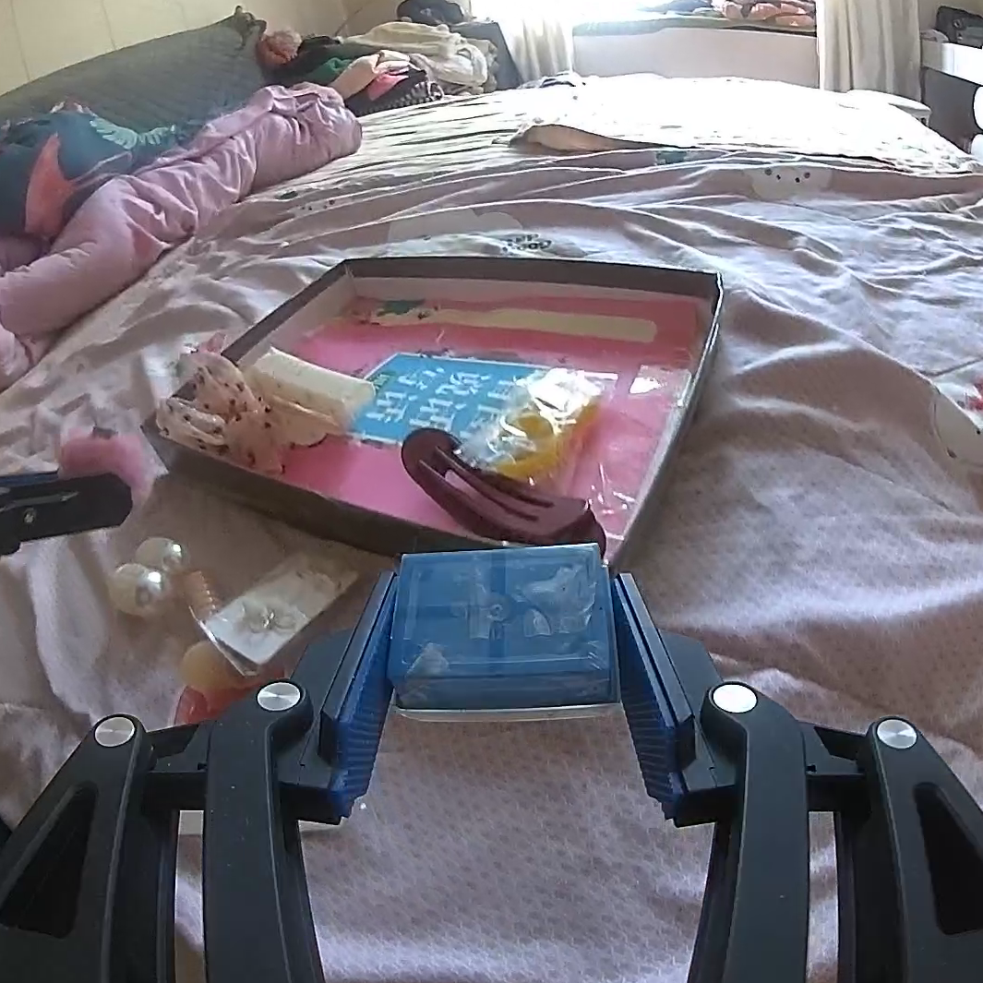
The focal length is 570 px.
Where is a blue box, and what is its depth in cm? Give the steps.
Location: (508, 628)
Edges: (391, 637), (611, 621)
Apparent size = √((611 − 391)² + (637 − 621)²) = 221 px
Physical size ≈ 4.0 cm
Depth = focal length × physical size ÷ apparent size = 570 × 4.0 ÷ 221 = 10.3 cm
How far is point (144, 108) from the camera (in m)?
1.33
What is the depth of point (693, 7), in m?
2.01
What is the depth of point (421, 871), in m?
0.14
